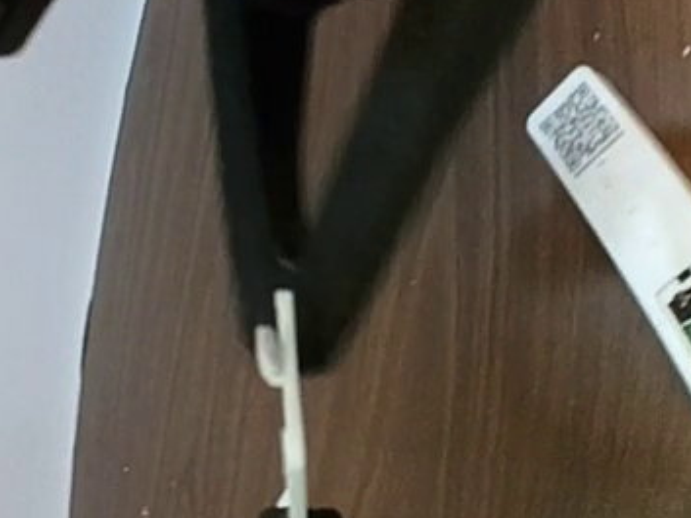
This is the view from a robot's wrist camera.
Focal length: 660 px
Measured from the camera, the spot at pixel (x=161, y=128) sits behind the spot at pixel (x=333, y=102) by 177 millimetres.
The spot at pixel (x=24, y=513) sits 620 millimetres from the camera.
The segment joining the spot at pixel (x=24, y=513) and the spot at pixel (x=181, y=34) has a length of 525 millimetres.
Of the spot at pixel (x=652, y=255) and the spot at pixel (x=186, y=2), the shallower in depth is the spot at pixel (x=652, y=255).
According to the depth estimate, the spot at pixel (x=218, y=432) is 422 millimetres from the camera.
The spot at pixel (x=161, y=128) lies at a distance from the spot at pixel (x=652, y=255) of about 453 millimetres.
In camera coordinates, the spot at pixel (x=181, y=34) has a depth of 553 millimetres.
